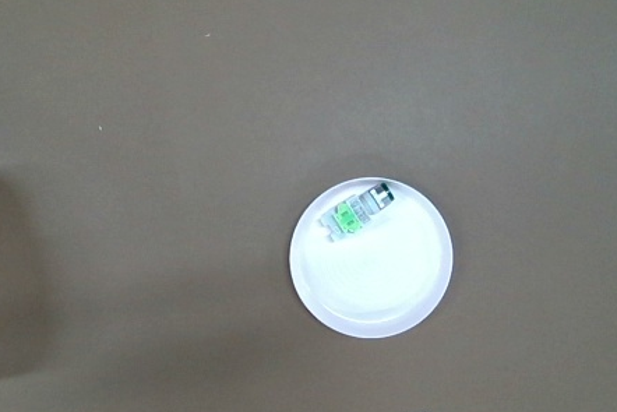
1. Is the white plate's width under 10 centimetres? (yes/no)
no
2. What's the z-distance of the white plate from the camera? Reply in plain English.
The photo places the white plate at a depth of 63.1 centimetres.
